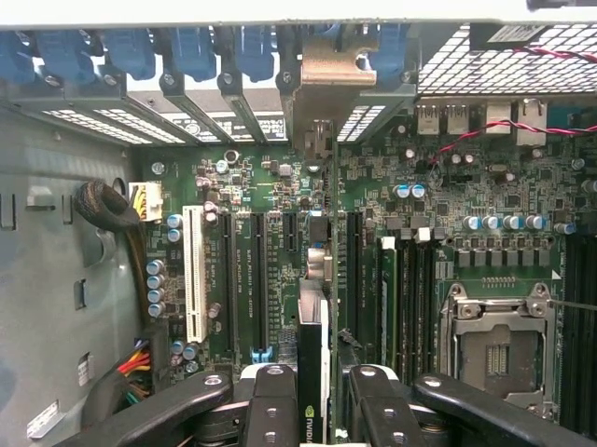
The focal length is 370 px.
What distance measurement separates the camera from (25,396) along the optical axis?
0.478ft

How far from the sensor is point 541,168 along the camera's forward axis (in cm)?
23.5

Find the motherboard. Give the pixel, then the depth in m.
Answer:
[466, 186], 0.236 m

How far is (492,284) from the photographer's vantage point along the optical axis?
24.0 cm

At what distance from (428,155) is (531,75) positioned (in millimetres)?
74

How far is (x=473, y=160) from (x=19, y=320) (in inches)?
9.91

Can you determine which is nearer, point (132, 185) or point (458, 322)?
point (132, 185)

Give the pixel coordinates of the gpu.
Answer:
(317, 279)

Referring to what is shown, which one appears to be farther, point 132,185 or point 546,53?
point 132,185

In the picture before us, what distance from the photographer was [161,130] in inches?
7.42

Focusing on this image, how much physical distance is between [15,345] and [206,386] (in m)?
0.10

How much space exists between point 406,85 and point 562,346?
22.4 centimetres

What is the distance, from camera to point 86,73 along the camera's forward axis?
0.393 ft

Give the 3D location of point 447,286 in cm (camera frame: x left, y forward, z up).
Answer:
(-9.8, 24.0, -3.8)

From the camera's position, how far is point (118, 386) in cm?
19.1

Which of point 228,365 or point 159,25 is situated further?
point 228,365

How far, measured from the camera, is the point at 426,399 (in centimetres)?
9.4

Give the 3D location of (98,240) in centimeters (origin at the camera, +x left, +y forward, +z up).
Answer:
(10.7, 19.7, -0.7)

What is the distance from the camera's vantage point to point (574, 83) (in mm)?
182

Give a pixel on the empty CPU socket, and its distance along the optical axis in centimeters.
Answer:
(493, 350), 24.1 centimeters
